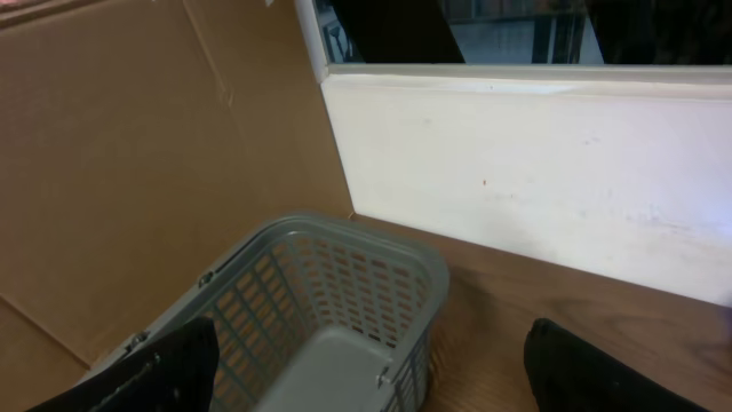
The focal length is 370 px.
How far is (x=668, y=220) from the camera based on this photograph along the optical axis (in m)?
0.579

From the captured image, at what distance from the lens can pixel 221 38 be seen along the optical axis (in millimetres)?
579

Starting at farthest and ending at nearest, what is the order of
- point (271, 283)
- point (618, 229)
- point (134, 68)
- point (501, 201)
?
point (501, 201) > point (618, 229) > point (271, 283) > point (134, 68)

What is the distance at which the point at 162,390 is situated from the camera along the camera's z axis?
74 mm

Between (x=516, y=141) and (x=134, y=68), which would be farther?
(x=516, y=141)

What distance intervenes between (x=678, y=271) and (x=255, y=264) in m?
0.693

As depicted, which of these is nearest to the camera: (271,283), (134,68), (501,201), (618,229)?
(134,68)

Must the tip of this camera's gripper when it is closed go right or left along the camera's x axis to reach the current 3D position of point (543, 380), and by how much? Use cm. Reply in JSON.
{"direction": "right", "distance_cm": 4.2}

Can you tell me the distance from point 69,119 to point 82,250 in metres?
0.166

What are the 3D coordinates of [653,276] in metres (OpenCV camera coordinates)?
(0.504, 0.124, 0.652)

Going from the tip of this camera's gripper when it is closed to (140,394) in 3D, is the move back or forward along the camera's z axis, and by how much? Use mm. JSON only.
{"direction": "back", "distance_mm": 29}

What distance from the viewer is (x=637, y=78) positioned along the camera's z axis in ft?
1.654

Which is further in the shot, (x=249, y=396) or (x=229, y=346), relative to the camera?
(x=249, y=396)

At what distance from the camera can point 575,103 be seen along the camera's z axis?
0.550 metres

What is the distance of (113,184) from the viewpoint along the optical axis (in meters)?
0.493

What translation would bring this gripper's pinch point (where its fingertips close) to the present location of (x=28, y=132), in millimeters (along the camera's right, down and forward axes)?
(-380, -117, 315)

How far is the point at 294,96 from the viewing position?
0.734 m

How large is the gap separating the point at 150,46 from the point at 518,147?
58.4 cm

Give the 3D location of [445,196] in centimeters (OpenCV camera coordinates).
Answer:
(16.3, -2.2, 79.8)

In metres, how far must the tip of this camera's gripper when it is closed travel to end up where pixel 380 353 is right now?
0.574

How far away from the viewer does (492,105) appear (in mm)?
621

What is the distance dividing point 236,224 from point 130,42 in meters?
0.324

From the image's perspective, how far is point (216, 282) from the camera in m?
0.483

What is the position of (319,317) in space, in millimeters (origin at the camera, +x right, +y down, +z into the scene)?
(-89, 199, 667)

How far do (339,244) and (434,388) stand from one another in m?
0.290

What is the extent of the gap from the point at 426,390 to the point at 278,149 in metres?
0.497

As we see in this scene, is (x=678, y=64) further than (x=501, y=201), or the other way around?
(x=501, y=201)
